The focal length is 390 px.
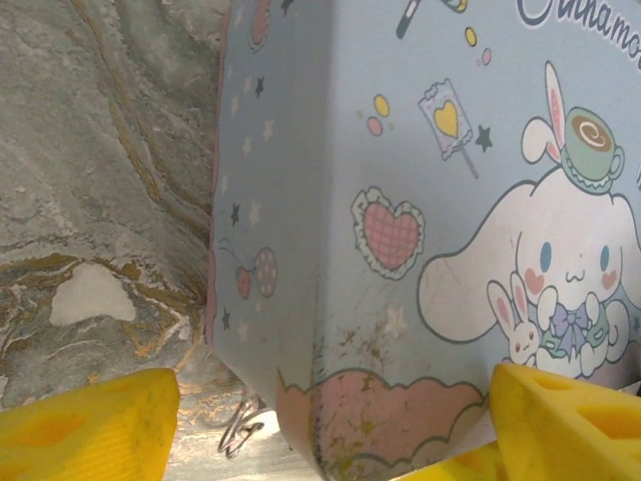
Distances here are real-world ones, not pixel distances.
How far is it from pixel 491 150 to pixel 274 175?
52mm

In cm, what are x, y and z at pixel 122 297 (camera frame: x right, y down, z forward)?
(-6.1, 1.7, 11.8)

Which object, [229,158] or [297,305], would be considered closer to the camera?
[297,305]

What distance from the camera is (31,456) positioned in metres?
0.06

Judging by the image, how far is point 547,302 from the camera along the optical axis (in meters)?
0.11

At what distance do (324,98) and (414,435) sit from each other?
72 millimetres

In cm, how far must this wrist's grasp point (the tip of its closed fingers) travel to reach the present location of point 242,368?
2.3

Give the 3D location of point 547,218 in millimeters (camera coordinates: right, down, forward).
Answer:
(61, -6, 107)

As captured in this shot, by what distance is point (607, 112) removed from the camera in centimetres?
11.9

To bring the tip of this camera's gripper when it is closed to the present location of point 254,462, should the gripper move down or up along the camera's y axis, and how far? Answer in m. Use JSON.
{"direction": "down", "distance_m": 0.046}

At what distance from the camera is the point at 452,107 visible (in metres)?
0.09

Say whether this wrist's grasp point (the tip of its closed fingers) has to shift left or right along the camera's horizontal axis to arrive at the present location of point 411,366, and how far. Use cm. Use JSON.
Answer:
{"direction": "right", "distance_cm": 1.7}

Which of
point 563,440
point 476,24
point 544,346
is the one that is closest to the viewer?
point 563,440

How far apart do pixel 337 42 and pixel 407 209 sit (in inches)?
1.37

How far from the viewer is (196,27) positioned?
0.411ft

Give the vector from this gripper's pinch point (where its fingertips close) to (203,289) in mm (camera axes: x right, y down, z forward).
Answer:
(-42, -19, 38)

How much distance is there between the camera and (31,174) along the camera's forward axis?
10.4cm

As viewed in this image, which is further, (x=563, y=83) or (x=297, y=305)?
(x=563, y=83)

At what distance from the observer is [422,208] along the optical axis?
3.27 inches

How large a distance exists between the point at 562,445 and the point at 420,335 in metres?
0.03

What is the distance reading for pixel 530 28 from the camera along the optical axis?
9.8 centimetres

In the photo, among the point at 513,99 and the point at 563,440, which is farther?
the point at 513,99

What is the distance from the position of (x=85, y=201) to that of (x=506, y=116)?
11.6 cm

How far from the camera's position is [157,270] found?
0.12 m

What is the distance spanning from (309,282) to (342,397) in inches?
0.88

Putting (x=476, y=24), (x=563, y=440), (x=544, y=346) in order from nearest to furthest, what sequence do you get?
(x=563, y=440) → (x=476, y=24) → (x=544, y=346)

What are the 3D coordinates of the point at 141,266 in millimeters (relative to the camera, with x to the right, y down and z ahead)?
(-56, 8, 120)
